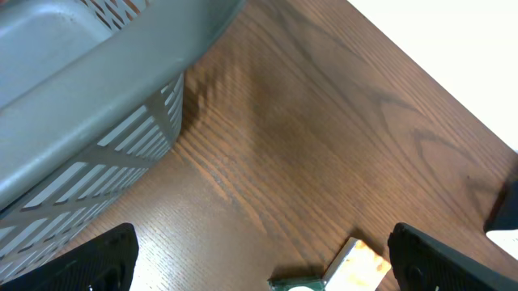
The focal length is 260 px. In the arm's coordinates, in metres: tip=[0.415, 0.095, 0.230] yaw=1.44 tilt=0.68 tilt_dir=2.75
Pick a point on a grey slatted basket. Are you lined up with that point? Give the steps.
Grey slatted basket: at (97, 73)
Spot straight below the gripper: (220, 210)
Error right in the picture: about -0.054 m
Error up in the picture: about 0.050 m
Picture right, in the arm's axes = (cos(yaw), sin(yaw)) = (cos(1.44), sin(1.44)) = (0.130, 0.991)
Picture up, in the arm's axes = (-sin(yaw), cos(yaw)) = (-0.991, 0.130)
Move = error right * picture right + error up * picture up = -0.054 * (0.130, 0.991) + 0.050 * (-0.991, 0.130) = (-0.057, -0.047) m
New position = tip + move = (0.415, 0.095) + (-0.057, -0.047) = (0.358, 0.048) m
Distance to move = sqrt((-0.057)^2 + (-0.047)^2) = 0.074 m
Lined up (within 0.02 m)? 0.074 >= 0.02, so no
